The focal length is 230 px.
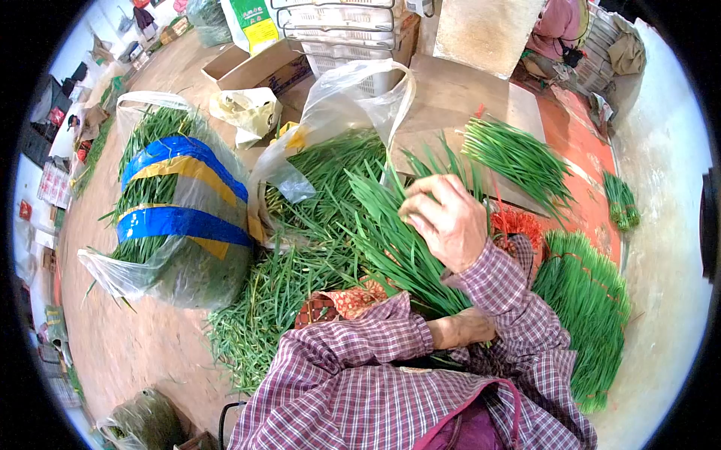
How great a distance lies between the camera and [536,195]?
443 mm

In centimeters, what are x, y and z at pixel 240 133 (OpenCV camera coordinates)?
(-59.5, -43.8, 91.3)

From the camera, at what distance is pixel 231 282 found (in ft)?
1.966

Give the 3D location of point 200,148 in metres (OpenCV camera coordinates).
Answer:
(-0.392, -0.184, 0.420)

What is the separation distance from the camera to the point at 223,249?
1.710 ft

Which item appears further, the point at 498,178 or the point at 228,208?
the point at 228,208

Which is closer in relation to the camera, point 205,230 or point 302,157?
point 205,230

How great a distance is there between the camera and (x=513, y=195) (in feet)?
1.466

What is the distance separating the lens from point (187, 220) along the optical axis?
1.240ft

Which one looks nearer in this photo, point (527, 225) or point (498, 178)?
point (498, 178)

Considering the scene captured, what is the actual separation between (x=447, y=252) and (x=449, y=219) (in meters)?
0.040

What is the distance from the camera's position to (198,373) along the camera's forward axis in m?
0.668

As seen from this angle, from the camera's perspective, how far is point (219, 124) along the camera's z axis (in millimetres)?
1008

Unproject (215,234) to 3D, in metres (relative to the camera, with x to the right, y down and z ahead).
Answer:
(-0.370, 0.020, 0.478)

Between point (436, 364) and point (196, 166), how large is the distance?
623 mm

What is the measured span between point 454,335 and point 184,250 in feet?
1.742

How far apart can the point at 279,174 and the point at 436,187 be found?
0.520 metres

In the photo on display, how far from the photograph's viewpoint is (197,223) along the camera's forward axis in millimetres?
403

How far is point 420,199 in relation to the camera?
0.252 meters

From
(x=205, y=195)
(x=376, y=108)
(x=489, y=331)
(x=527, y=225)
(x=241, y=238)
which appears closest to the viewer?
(x=489, y=331)

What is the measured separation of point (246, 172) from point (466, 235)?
2.406 ft

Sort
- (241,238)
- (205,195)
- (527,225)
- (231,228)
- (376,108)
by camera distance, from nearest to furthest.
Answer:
(205,195) → (376,108) → (231,228) → (241,238) → (527,225)

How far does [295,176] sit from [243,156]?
57.1 cm
